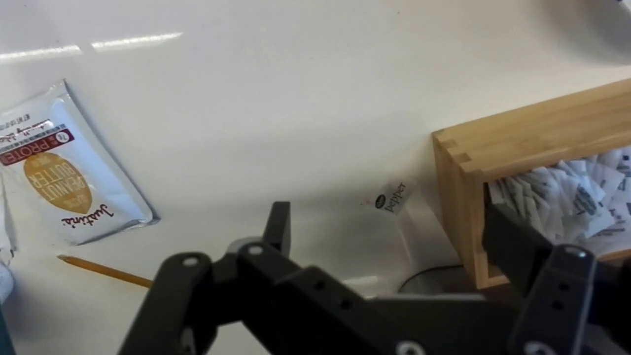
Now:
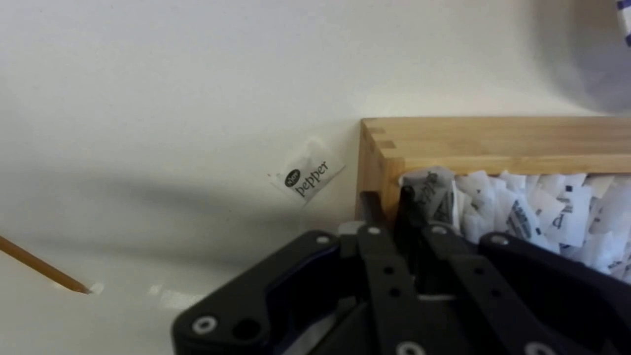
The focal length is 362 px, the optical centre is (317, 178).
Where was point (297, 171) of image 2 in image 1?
[382, 196]
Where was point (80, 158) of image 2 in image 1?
[229, 231]
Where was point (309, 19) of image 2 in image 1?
[360, 88]
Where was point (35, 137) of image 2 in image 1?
[198, 226]
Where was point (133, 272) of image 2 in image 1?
hidden
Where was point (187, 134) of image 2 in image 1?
[294, 194]
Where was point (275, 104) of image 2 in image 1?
[351, 154]
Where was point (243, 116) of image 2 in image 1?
[330, 169]
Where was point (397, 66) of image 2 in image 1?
[440, 95]
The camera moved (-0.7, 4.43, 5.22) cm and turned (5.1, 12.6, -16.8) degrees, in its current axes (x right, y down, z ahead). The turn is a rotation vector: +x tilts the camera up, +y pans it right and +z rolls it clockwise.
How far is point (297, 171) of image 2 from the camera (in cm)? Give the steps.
Match in image 1: (382, 196)
Lens distortion: small
With the camera's turn undone = (382, 196) rotated by (-5.1, -12.6, 16.8) degrees = (290, 234)
Parallax in y = 234 − 171 = 63 px
Pixels from centre = 234 − 178 = 56 px
Depth = (focal length × move down − pixels from centre × move ahead) / parallax = (362 × 4.43 − 56 × 5.22) / 63 = (1603.66 − 292.32) / 63 = 1311.34 / 63 = 20.8 cm
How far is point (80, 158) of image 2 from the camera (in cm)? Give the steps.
Match in image 1: (229, 231)
Lens distortion: small
With the camera's turn undone = (229, 231) rotated by (-5.1, -12.6, 16.8) degrees = (119, 227)
Parallax in y = 227 − 158 = 69 px
Pixels from centre = 227 − 178 = 49 px
Depth = (focal length × move down − pixels from centre × move ahead) / parallax = (362 × 4.43 − 49 × 5.22) / 69 = (1603.66 − 255.78) / 69 = 1347.88 / 69 = 19.5 cm
